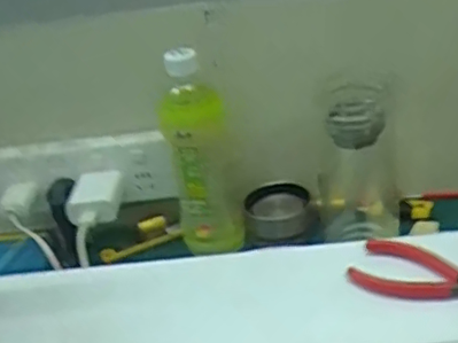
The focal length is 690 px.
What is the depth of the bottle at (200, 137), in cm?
68.8
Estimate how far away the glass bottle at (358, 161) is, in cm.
69.4
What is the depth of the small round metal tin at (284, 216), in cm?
73.9
